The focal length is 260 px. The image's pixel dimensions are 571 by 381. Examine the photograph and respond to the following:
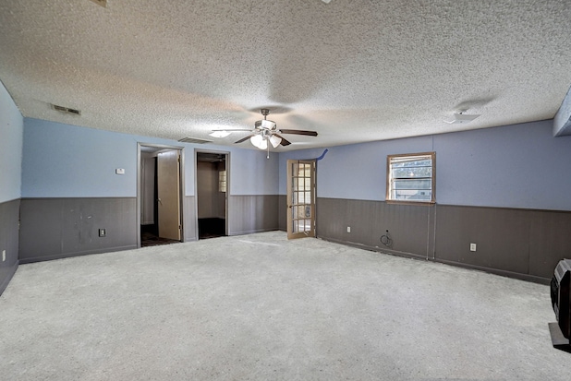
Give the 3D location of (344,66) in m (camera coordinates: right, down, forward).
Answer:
(0.48, -1.02, 2.13)

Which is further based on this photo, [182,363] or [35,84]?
[35,84]

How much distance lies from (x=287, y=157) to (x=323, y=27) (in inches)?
228

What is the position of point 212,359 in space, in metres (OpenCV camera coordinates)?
(-0.53, 1.23, 1.91)

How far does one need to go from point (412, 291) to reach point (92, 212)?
538cm

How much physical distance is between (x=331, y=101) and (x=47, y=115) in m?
4.26

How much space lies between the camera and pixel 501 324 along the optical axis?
244 centimetres

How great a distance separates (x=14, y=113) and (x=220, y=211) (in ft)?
22.2

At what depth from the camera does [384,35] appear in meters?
1.68

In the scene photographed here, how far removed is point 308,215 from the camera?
6.68 meters

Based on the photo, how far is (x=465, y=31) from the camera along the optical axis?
1.61 metres

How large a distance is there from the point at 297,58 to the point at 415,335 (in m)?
2.50

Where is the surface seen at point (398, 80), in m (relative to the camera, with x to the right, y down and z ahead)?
(1.05, -1.02, 2.40)

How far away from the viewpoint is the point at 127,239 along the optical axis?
202 inches

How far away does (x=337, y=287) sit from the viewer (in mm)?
3273

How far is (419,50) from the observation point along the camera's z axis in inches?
73.1

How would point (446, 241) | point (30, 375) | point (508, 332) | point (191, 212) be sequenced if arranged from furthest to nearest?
point (191, 212)
point (446, 241)
point (508, 332)
point (30, 375)

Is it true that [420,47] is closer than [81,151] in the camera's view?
Yes

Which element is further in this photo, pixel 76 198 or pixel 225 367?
pixel 76 198

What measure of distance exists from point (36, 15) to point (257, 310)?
110 inches

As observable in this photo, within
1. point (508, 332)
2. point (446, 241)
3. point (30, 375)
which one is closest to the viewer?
point (30, 375)

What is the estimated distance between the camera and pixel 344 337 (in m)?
2.19

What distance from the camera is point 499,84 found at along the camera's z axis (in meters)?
2.40
